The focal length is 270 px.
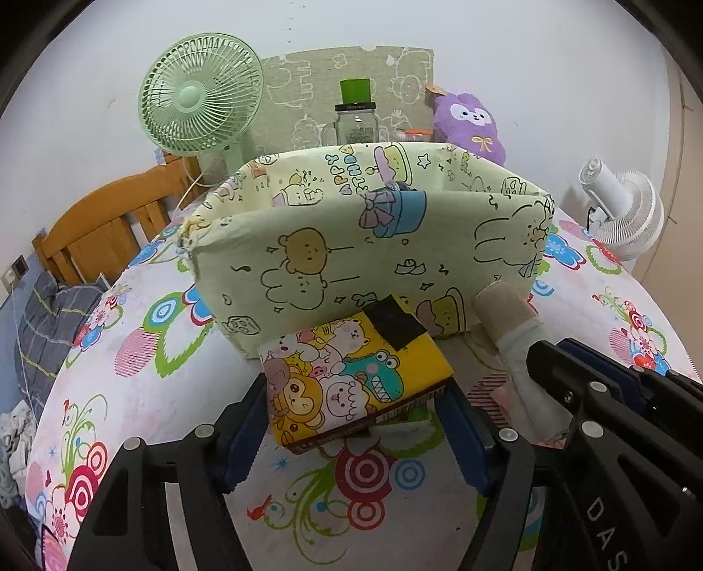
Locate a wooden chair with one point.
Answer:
(101, 224)

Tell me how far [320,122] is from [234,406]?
23.40 inches

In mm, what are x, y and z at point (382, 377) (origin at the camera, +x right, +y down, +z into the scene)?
(11, 27, 102)

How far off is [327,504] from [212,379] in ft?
0.364

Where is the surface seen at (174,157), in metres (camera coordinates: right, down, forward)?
(-0.410, -0.343, 0.445)

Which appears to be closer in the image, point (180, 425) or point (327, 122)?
point (180, 425)

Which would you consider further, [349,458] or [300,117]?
[300,117]

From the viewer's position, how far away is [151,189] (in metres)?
0.496

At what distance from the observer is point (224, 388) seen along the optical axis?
0.156 m

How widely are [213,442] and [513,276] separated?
16.3 centimetres

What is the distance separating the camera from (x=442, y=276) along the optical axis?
13.3 cm

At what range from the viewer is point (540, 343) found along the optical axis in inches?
3.96

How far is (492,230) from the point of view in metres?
0.114

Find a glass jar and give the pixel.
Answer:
(355, 125)

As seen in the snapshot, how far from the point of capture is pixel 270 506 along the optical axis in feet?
0.337

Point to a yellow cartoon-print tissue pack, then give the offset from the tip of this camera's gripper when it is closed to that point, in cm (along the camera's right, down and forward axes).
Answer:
(356, 378), offset (0.1, -0.7, -2.7)

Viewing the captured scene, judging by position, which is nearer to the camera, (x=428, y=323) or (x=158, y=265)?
(x=428, y=323)

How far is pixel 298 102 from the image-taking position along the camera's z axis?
17.71 inches

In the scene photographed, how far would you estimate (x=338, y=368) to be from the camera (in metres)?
0.107

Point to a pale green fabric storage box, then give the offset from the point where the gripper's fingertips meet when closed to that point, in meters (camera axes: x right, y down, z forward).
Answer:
(369, 246), offset (0.007, -0.061, -0.014)

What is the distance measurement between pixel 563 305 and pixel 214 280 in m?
0.256

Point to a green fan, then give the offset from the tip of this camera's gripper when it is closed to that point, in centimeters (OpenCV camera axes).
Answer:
(200, 114), offset (-22.5, -31.6, 14.2)
